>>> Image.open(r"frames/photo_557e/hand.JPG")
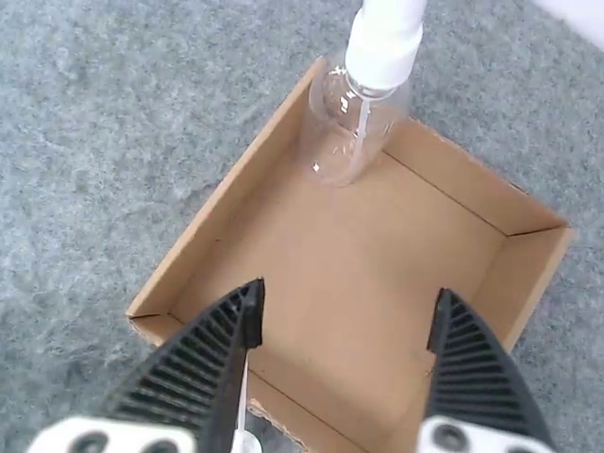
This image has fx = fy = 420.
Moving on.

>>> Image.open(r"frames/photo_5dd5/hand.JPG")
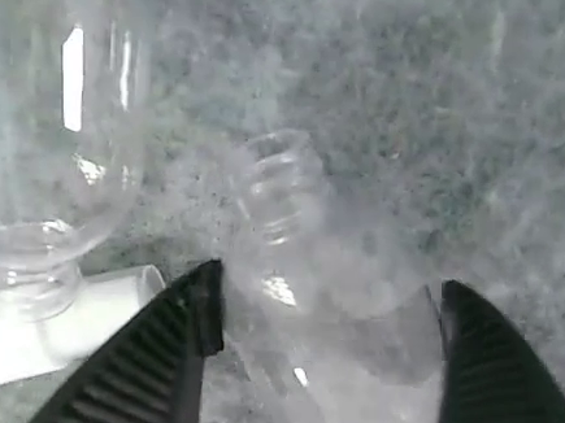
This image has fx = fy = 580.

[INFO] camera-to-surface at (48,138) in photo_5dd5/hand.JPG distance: 5.1 in
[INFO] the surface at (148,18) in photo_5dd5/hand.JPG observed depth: 4.7 in
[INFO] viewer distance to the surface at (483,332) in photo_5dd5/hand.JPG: 4.2 in
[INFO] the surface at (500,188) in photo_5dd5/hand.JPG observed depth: 5.1 in
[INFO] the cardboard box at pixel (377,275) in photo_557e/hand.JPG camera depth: 9.6 in
